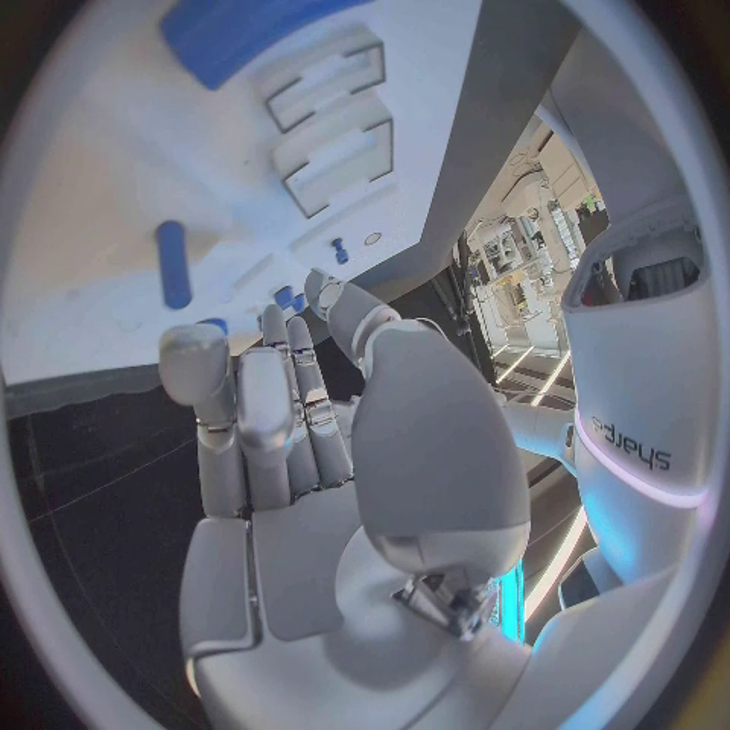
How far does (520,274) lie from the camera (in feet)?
8.347

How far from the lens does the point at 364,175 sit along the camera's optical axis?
115 millimetres

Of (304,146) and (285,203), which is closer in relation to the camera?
(304,146)

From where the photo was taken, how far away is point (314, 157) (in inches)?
3.58

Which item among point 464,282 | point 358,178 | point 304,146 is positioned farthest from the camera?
point 464,282

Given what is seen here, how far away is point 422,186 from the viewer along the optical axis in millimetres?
180

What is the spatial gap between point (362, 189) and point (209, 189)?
0.117 m

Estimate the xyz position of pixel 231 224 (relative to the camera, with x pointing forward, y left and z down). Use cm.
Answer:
(11.8, 9.0, -8.0)

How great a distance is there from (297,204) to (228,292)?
0.412 ft

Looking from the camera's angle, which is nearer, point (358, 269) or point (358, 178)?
point (358, 178)

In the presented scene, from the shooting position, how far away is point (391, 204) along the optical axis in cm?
18.9

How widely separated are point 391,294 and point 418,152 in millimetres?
487

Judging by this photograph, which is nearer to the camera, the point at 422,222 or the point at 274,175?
the point at 274,175

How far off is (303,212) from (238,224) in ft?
0.166

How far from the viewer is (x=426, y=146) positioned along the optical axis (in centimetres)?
12.9

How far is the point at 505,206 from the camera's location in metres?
1.916

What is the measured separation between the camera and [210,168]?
0.074 m

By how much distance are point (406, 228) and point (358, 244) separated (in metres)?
0.081

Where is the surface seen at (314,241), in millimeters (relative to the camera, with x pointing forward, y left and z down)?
(186, 43, -97)

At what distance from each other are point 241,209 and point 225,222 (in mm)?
14

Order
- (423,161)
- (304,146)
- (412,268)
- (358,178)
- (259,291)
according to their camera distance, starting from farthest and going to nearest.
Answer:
(412,268) → (259,291) → (423,161) → (358,178) → (304,146)

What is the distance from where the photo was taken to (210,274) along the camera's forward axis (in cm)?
14.9

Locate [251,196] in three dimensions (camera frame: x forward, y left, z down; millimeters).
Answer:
(108, 70, -89)
